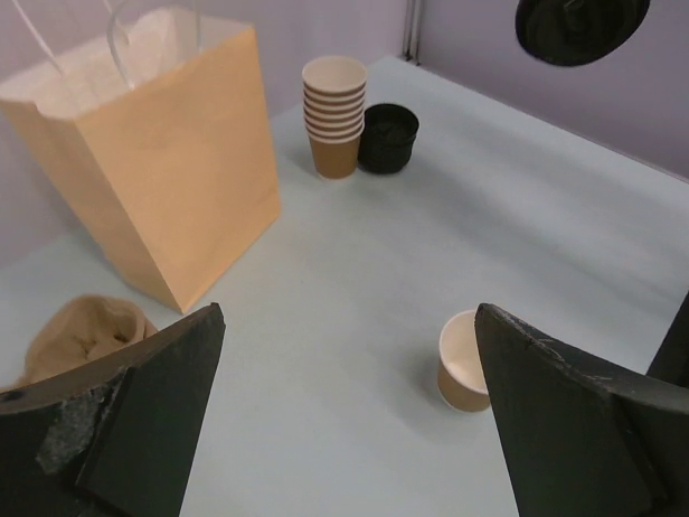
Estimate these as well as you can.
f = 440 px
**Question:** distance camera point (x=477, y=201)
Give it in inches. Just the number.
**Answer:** 26

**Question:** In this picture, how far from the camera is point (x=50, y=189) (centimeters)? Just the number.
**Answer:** 58

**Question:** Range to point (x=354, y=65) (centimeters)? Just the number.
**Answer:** 60

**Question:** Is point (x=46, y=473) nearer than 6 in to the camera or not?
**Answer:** Yep.

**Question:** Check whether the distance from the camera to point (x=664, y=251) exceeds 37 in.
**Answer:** Nope.

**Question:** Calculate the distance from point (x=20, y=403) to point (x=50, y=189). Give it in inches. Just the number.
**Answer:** 24

